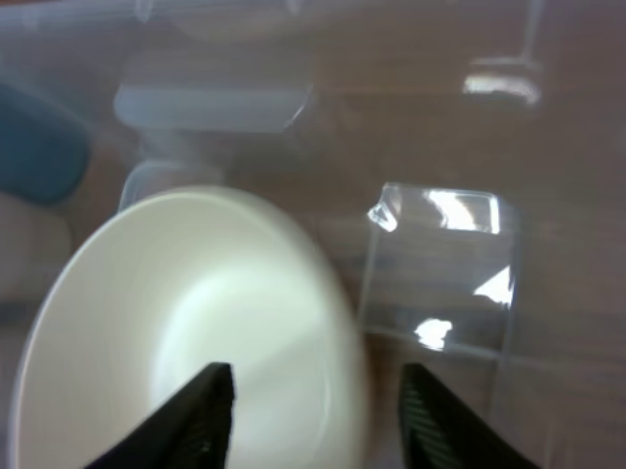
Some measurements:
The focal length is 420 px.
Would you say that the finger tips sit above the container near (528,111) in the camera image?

No.

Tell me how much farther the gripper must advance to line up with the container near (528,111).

Along where the gripper points, the separation between its tips and the container near (528,111) is 5.8in.

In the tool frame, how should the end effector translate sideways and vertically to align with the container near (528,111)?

The sideways and vertical offset from the gripper's axis to the container near (528,111) is 4.3in to the right and 1.5in up.

